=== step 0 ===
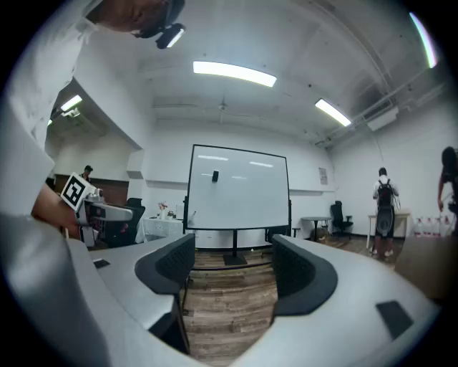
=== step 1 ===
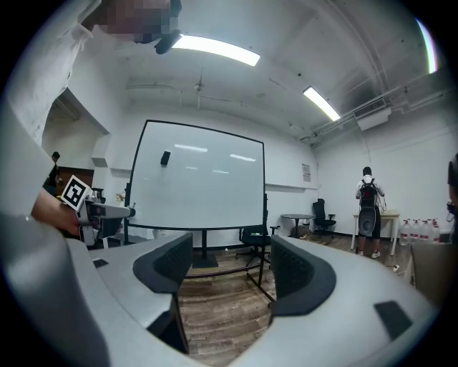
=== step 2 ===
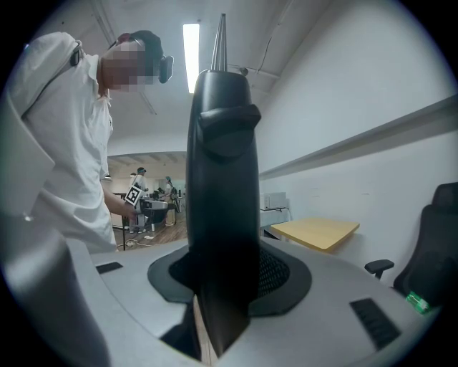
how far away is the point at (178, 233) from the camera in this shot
2.10 meters

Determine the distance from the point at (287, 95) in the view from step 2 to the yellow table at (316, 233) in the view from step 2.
1.96 meters

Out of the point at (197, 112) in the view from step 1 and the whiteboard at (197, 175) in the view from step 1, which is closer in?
the whiteboard at (197, 175) in the view from step 1

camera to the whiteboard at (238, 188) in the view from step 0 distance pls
1.18 meters

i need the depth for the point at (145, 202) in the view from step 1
0.70 meters

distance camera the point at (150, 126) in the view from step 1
0.77 meters

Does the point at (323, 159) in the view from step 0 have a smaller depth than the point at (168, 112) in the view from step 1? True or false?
false

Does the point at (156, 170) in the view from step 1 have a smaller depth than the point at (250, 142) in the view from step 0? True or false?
true

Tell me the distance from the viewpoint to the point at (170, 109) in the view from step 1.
2.04 meters

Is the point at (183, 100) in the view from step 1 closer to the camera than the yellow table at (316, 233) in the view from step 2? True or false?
false

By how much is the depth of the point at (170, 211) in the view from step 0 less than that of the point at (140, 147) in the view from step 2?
0.56 meters

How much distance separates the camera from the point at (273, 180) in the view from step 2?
2.04 meters

